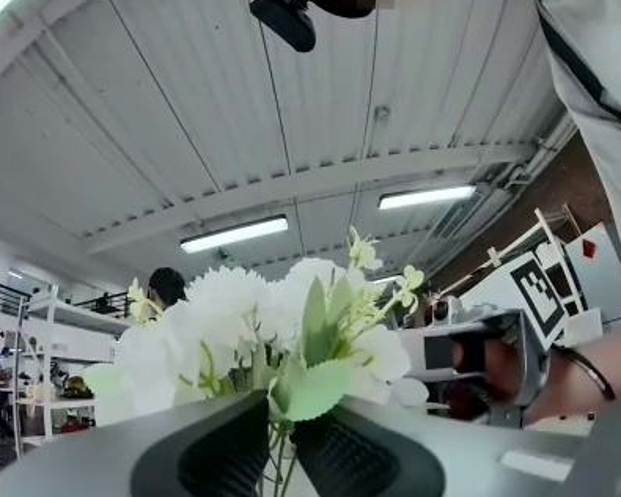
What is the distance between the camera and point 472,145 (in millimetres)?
2530

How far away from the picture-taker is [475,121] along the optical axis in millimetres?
2206

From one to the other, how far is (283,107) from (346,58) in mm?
581

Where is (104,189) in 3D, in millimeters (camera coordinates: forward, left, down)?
(1794, 1946, -627)

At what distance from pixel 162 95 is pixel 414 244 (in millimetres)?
4755

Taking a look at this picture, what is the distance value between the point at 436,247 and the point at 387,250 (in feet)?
4.268

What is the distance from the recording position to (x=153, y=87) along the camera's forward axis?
125.9 centimetres

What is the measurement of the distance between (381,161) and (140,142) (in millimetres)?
2238

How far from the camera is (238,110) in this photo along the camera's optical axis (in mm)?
1645

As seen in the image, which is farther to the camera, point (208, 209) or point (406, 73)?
point (208, 209)

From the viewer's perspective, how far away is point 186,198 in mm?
2284

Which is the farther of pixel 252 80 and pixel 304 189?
pixel 304 189

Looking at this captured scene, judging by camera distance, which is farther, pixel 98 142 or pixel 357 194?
pixel 357 194

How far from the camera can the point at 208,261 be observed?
3617mm

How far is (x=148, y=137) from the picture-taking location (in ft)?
5.125

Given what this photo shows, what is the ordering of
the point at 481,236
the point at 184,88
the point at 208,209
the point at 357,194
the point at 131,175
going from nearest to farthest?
1. the point at 184,88
2. the point at 131,175
3. the point at 208,209
4. the point at 357,194
5. the point at 481,236

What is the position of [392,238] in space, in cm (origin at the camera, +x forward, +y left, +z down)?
(429.7, -148.9, -20.0)

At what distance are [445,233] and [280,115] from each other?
3.626m

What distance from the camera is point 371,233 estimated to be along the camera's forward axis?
400.6 centimetres

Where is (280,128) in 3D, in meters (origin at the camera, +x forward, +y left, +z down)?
(1.886, 0.231, -1.005)

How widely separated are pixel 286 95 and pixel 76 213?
244.1 centimetres

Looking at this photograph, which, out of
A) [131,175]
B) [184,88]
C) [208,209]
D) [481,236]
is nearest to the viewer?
[184,88]

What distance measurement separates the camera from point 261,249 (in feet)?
12.028
